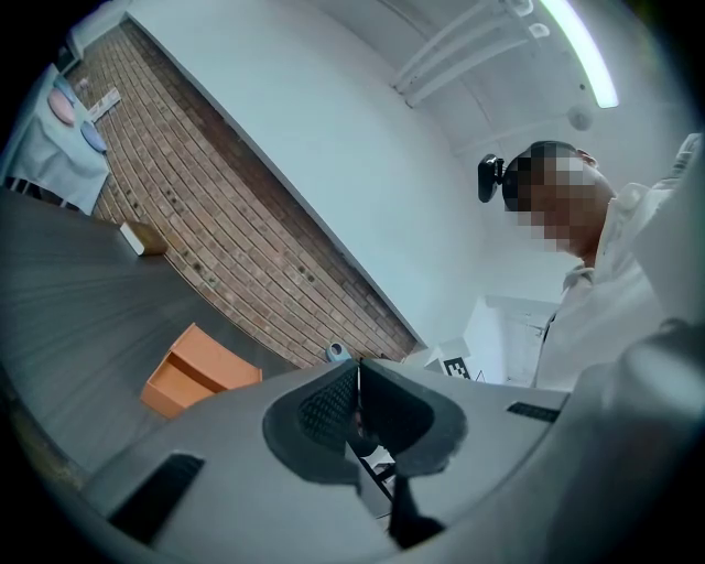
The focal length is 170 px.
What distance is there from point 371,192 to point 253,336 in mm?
1019

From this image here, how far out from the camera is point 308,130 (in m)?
0.679

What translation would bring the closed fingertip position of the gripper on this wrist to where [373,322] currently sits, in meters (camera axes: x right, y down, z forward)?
(0.129, 0.249, 1.023)

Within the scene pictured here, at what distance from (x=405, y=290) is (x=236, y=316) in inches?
39.16

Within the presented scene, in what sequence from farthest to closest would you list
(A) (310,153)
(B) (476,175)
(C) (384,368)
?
(B) (476,175)
(A) (310,153)
(C) (384,368)

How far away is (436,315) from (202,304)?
59.51 inches

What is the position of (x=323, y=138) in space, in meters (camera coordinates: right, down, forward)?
(-0.165, -0.751, 0.721)

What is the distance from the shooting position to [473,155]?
123.1 centimetres

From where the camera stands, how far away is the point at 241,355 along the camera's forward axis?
21.49 inches

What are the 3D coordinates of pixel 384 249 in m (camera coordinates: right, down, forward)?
(0.180, -0.174, 0.958)

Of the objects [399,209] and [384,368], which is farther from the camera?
[399,209]

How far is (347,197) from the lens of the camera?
81.9 cm

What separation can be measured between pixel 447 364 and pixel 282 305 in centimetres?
80.9

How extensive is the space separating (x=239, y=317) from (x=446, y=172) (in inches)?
75.72

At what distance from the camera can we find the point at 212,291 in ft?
2.139

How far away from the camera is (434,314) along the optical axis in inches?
48.72

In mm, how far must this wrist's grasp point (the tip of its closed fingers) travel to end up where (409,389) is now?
47

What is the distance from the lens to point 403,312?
1.071 m

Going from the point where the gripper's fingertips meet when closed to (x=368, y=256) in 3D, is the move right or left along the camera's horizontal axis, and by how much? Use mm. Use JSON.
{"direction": "right", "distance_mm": 70}

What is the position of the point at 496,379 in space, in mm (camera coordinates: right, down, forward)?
(2614, 1858, 2222)

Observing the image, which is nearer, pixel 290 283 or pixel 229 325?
pixel 229 325

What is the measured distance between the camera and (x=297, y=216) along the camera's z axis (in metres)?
0.834

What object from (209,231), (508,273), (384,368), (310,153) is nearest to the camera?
(384,368)

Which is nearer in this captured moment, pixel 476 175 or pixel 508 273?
pixel 508 273

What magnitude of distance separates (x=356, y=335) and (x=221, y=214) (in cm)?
103.8

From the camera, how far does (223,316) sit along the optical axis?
0.665 meters

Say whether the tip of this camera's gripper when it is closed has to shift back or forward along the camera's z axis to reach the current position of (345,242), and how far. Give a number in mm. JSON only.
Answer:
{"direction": "forward", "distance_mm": 727}
